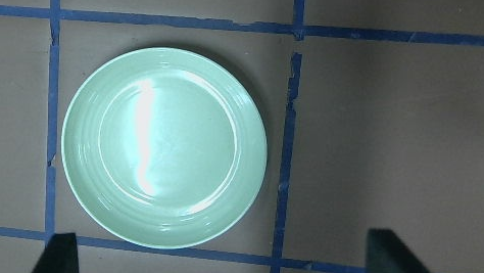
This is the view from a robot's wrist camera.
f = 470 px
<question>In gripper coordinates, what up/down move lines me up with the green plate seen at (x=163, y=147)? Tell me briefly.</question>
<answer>You'd move 5.4 centimeters down.</answer>
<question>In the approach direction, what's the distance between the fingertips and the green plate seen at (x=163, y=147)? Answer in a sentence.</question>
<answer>For the fingertips to be even with the green plate, the arm must advance 31.9 centimeters.</answer>
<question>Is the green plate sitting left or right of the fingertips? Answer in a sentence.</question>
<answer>Compared with the jaws, the green plate is off to the left.</answer>
